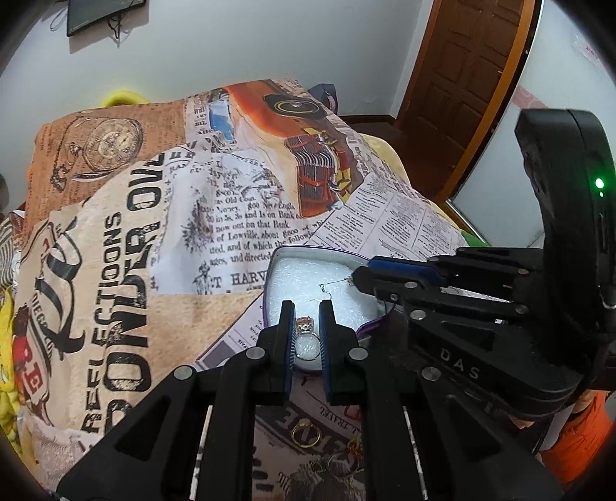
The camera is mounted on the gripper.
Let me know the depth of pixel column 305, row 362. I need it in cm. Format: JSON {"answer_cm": 13.7}
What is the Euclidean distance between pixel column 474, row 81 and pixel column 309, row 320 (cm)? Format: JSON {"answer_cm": 189.4}
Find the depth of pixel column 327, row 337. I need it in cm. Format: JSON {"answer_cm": 9.1}
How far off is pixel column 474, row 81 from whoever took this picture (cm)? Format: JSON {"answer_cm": 102.8}
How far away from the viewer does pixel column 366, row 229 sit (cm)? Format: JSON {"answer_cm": 24.0}
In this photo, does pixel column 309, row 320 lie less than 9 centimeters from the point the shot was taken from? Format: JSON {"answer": false}
